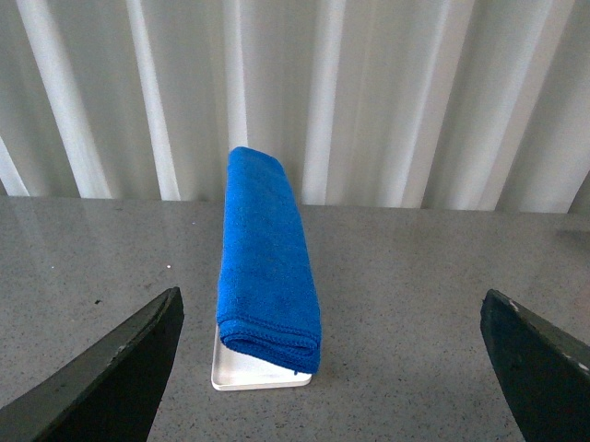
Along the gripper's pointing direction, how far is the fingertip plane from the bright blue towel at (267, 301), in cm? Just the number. 15.9
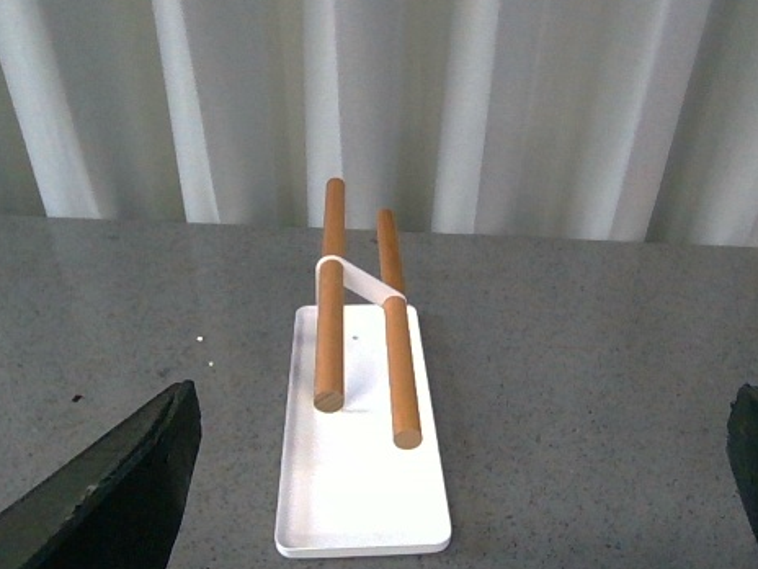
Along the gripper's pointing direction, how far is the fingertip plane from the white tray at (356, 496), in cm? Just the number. 21.2
